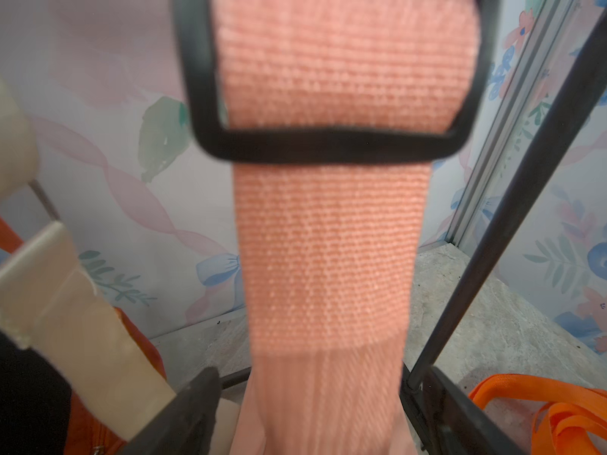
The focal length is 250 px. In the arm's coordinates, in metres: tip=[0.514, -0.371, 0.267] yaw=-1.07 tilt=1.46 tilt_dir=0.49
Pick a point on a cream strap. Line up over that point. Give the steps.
Cream strap: pixel (43, 302)
Where the gripper would land: below the picture
Offset right in the picture: about -0.096 m
Offset up in the picture: about 0.007 m
Picture right, in the arm's axes = (cos(yaw), sin(yaw)) = (cos(-1.07), sin(-1.07)) = (0.480, -0.877)
Picture up, in the arm's axes = (-sin(yaw), cos(yaw)) = (0.877, 0.480)
Move = offset right * picture right + offset up * picture up = -0.096 * (0.480, -0.877) + 0.007 * (0.877, 0.480) = (-0.040, 0.088) m
Target = tip + move = (0.514, -0.371) + (-0.040, 0.088) = (0.474, -0.283) m
Distance to move = sqrt((-0.040)^2 + 0.088^2) = 0.097 m
Lined up before the move (within 0.02 m)? 0.097 >= 0.02, so no
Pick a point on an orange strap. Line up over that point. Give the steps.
Orange strap: pixel (581, 411)
Where the gripper would land: below the picture
Offset right in the picture: about 0.308 m
Offset up in the picture: about 0.081 m
Picture right, in the arm's axes = (cos(yaw), sin(yaw)) = (cos(-1.07), sin(-1.07)) = (0.480, -0.877)
Picture up, in the arm's axes = (-sin(yaw), cos(yaw)) = (0.877, 0.480)
Move = offset right * picture right + offset up * picture up = 0.308 * (0.480, -0.877) + 0.081 * (0.877, 0.480) = (0.219, -0.231) m
Target = tip + move = (0.514, -0.371) + (0.219, -0.231) = (0.733, -0.602) m
Distance to move = sqrt(0.219^2 + (-0.231)^2) = 0.318 m
Lined up before the move (within 0.02 m)? 0.318 >= 0.02, so no
